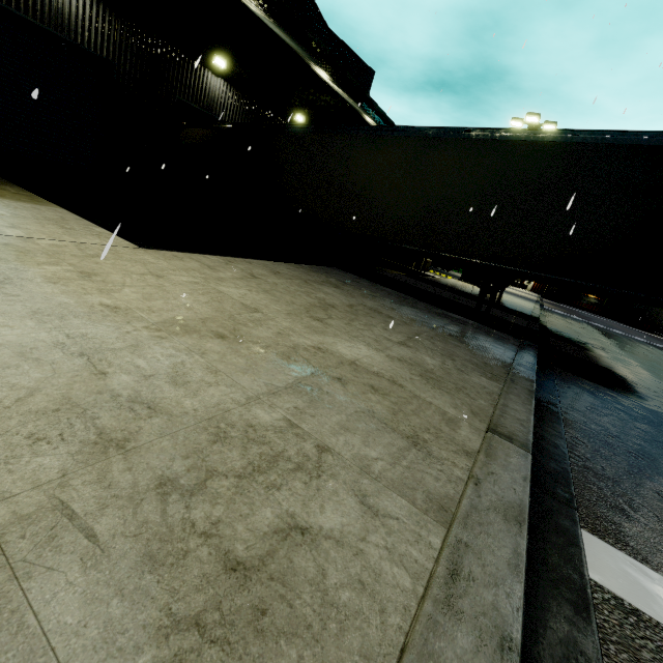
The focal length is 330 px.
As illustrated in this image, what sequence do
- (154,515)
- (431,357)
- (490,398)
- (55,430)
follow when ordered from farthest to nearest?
(431,357)
(490,398)
(55,430)
(154,515)

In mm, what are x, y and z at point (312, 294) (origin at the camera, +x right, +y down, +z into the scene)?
(-308, -592, 5332)

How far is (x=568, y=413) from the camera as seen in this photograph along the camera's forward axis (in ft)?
14.4

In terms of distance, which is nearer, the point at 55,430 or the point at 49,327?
the point at 55,430

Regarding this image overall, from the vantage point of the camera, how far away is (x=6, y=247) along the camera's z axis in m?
3.30

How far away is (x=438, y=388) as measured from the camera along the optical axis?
124 inches

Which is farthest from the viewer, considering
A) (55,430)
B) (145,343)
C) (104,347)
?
(145,343)

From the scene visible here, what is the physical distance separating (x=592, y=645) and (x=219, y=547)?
166 centimetres

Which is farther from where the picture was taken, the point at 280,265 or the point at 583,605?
the point at 280,265

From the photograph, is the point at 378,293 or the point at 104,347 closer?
the point at 104,347

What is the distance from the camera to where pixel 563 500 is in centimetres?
239

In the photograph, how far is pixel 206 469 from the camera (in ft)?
4.80

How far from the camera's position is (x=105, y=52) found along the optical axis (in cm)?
1008

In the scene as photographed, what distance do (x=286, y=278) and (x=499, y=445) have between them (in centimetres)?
448

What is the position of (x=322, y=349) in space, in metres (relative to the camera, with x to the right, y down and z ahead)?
(-0.09, 0.18, 3.22)

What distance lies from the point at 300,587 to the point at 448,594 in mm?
555

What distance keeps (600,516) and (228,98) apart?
55.5 feet

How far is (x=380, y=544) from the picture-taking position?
1.37 m

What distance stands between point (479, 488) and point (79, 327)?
2.75 m

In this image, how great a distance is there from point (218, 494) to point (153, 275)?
3.25 m

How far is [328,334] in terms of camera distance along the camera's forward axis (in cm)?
372

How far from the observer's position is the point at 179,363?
222 cm

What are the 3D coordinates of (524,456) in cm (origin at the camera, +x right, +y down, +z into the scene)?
(138, 89, 237)
